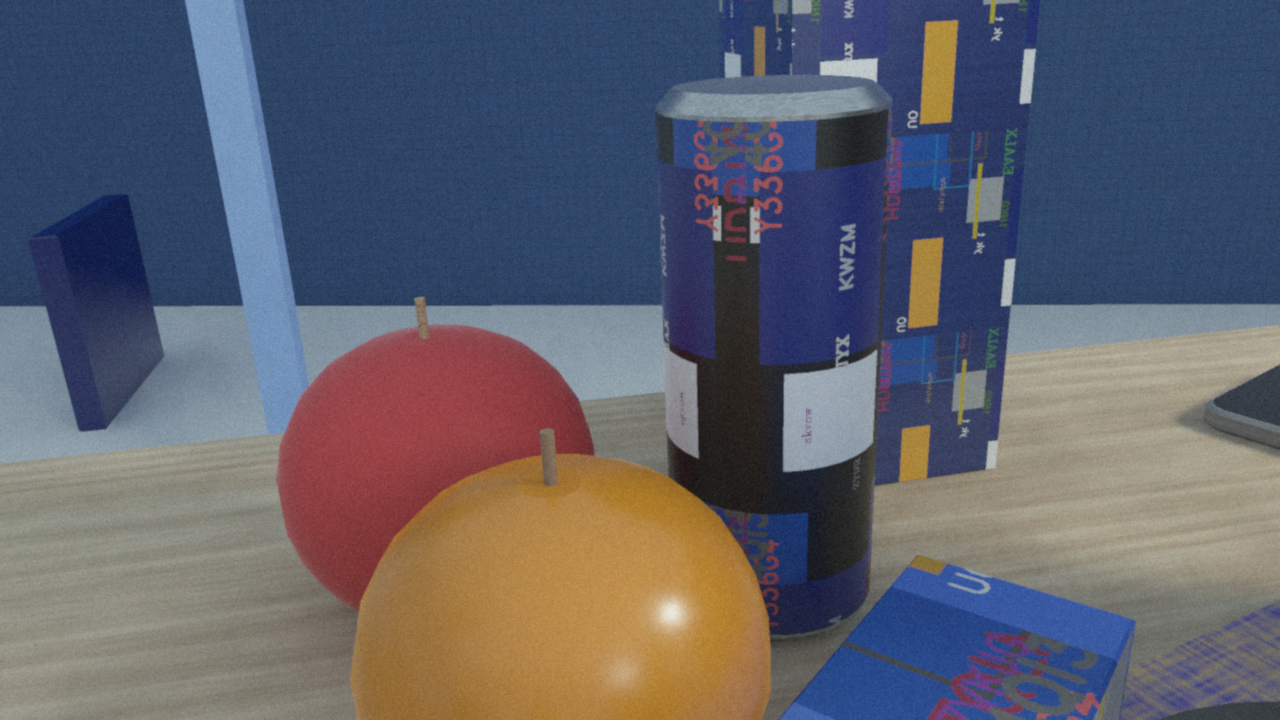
how far the spot at pixel (868, 314) from the can located at (778, 324) Answer: About 23 mm.
From this vantage point, how far off is the can located at (778, 324)? Answer: About 214 mm.
From this vantage point, how far off is the spot at pixel (444, 259)? Answer: About 2580 mm.
